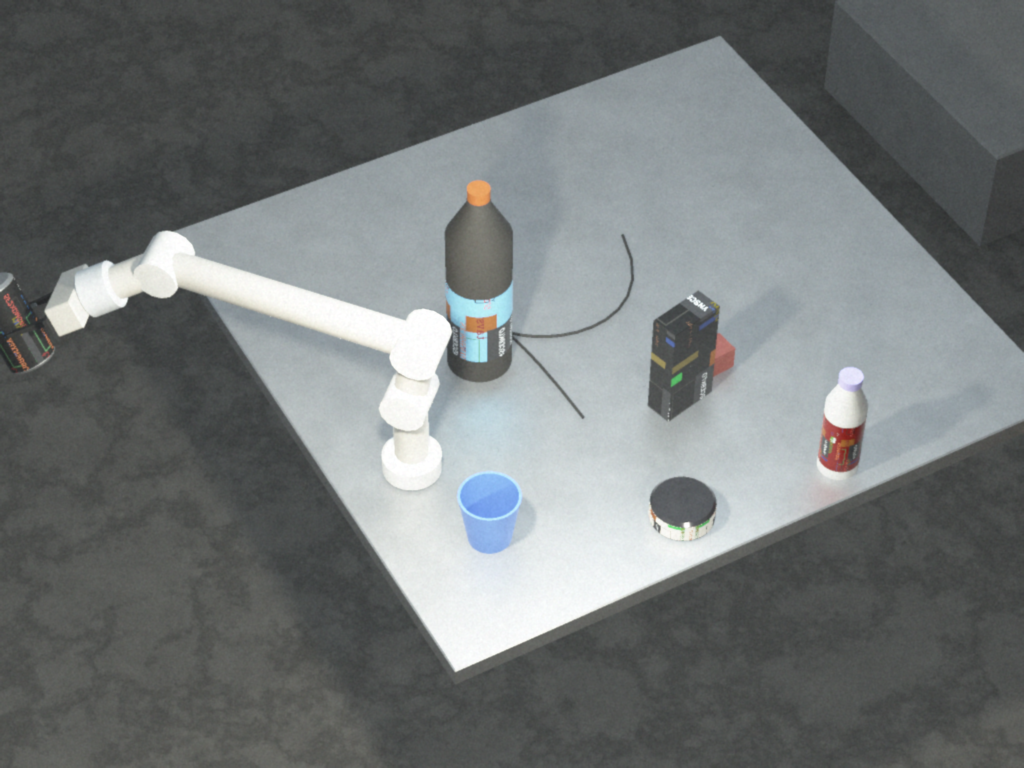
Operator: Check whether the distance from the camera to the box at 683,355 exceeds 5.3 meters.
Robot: No
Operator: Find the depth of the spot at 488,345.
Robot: 3.26 meters
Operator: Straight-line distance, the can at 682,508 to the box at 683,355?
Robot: 0.21 meters
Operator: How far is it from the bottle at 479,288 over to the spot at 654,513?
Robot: 0.37 meters
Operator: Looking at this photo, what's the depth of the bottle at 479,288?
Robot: 3.18 meters
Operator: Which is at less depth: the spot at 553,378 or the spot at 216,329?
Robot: The spot at 553,378
